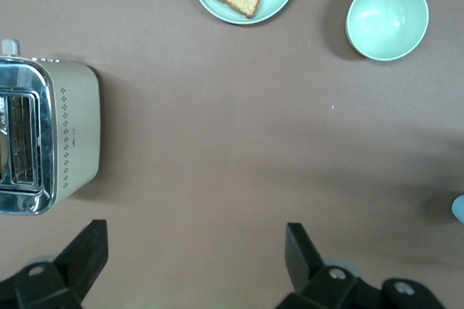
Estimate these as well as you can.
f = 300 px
Q1. Tell me the distance from the viewpoint to the toaster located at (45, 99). [millimetres]
A1. about 449 mm

Q2. In the wrist view, how should the gripper be shifted to sit in line with the toaster, in millimetres?
A2. left by 244 mm; up by 74 mm

